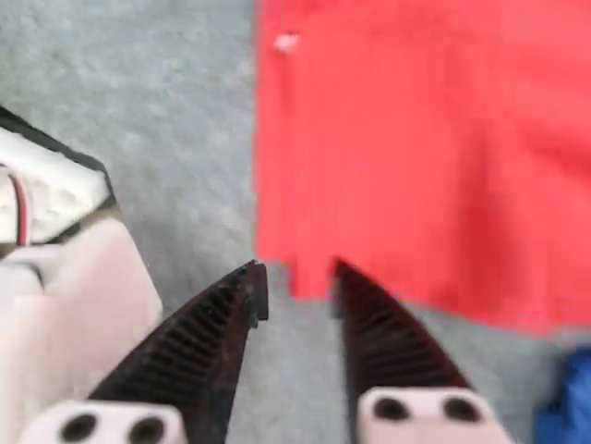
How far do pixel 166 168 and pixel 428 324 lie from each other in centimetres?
13.5

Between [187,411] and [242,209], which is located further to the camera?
[242,209]

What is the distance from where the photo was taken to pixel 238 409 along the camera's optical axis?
0.221m

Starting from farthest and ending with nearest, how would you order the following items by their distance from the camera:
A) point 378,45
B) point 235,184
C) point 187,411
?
point 235,184 > point 378,45 > point 187,411

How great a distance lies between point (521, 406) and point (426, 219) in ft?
0.407

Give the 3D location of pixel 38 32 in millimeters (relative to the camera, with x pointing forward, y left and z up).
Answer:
(140, 84, 62)

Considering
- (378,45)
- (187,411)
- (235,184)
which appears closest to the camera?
(187,411)

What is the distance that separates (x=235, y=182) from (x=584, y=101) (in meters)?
0.128

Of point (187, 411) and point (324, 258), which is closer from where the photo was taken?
point (187, 411)

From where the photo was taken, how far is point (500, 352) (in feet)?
0.663

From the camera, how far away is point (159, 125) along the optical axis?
15.4 cm

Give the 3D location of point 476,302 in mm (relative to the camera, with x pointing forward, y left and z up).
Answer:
(181, -80, -37)

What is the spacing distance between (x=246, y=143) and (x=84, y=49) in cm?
6.2

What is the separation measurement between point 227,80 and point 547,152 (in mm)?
119

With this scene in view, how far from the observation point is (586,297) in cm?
18.1

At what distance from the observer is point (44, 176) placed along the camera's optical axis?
14.9 centimetres

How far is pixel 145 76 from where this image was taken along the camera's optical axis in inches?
5.78

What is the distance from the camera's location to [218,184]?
0.165 m

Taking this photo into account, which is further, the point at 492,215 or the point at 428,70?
the point at 492,215

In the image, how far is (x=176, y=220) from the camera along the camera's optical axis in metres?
0.171

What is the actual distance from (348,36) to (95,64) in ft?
0.286

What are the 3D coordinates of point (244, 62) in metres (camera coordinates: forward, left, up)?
(0.145, 0.016, 0.053)

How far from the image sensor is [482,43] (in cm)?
14.0
